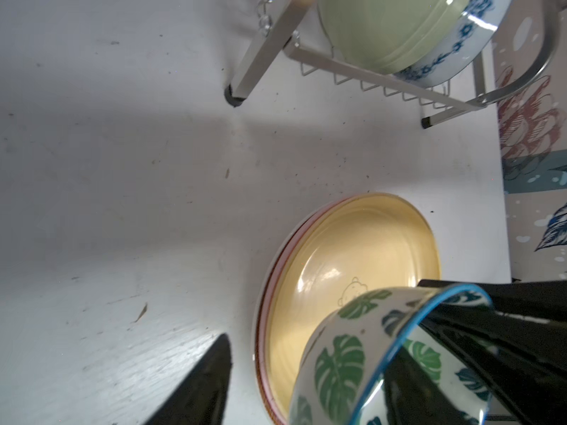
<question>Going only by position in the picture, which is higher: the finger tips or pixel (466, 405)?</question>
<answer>the finger tips</answer>
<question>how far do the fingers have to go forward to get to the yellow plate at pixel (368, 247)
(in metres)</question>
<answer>approx. 0.132 metres</answer>
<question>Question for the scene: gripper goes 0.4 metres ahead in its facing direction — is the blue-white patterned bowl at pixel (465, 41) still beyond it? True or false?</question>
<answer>false</answer>
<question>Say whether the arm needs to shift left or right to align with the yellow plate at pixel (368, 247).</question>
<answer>right</answer>
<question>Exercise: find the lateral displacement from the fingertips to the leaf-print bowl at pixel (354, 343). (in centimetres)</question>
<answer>1.7 centimetres right</answer>
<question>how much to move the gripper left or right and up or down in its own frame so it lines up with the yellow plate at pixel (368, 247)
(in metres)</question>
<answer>0.065 metres right; 0.050 metres down</answer>
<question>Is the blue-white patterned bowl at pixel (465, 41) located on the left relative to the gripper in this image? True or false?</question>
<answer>false</answer>
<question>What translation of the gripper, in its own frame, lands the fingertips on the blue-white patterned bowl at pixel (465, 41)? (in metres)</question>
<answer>0.126 metres right; 0.112 metres up; 0.154 metres forward</answer>
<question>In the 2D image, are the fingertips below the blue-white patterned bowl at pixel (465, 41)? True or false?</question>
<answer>true</answer>
